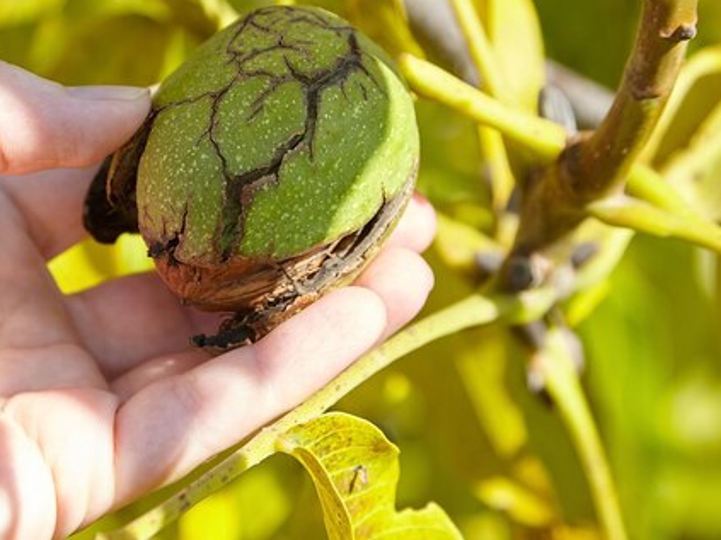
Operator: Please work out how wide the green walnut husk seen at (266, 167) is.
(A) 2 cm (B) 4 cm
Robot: (B) 4 cm
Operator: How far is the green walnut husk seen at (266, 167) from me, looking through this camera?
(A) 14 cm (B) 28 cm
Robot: (B) 28 cm
